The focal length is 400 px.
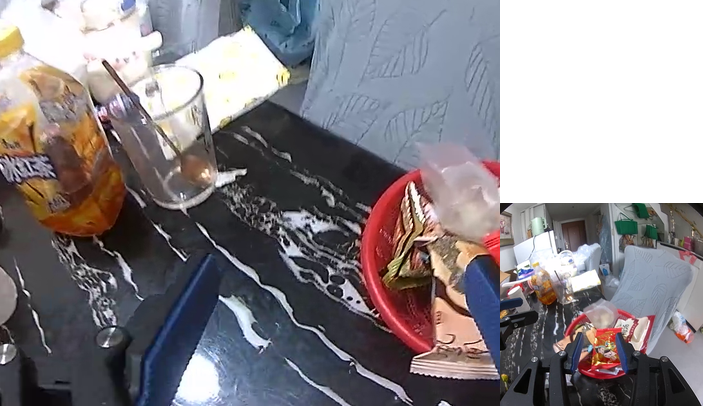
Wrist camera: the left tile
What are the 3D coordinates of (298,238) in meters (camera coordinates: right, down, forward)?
(0.040, 0.030, 0.333)

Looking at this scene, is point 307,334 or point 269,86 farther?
point 269,86

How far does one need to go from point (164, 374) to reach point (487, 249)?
8.12 inches

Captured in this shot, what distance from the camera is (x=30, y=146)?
0.276 metres

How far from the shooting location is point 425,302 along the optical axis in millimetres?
261

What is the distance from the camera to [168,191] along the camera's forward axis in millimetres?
356

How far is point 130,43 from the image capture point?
0.439m

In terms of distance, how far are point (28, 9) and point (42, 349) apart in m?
0.373

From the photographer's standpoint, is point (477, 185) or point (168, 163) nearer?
point (477, 185)

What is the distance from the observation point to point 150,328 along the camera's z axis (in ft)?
0.284

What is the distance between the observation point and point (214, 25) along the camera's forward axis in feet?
2.020

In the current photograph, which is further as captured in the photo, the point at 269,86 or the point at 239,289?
the point at 269,86

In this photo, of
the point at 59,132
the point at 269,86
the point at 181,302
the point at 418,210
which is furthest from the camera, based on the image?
the point at 269,86

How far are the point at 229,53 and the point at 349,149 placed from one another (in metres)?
0.182

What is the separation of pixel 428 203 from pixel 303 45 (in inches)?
57.78

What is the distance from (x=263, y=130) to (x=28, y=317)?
0.316 meters

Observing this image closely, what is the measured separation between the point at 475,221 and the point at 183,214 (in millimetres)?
254

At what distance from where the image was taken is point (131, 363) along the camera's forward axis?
0.252 ft

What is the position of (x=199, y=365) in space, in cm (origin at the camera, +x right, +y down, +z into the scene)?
(-4.1, 11.8, 27.2)

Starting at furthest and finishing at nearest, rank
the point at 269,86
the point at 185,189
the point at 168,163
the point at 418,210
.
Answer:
the point at 269,86 > the point at 185,189 > the point at 168,163 > the point at 418,210

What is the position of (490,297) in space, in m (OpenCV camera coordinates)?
(0.062, 0.027, 0.089)

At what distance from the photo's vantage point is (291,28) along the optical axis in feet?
4.992

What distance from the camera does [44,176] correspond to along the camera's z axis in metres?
0.301
